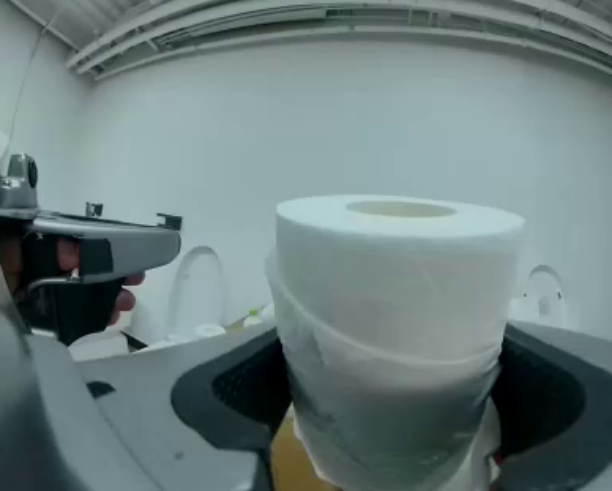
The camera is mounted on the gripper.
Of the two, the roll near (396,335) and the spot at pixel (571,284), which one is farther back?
the spot at pixel (571,284)

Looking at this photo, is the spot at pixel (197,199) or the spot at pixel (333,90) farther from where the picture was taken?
the spot at pixel (197,199)

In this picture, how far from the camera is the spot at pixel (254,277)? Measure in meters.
1.64 meters

